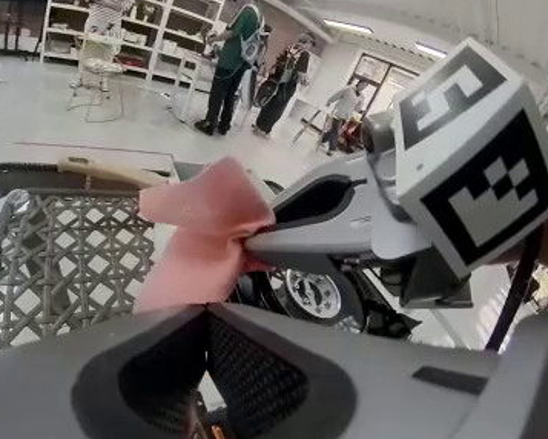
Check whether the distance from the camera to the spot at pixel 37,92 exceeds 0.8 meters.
Yes
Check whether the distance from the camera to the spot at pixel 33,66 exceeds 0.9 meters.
Yes
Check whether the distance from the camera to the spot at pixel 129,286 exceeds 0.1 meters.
Yes
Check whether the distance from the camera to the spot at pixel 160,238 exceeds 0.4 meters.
No
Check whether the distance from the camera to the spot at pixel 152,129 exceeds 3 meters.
No
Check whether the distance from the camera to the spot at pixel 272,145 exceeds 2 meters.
Yes
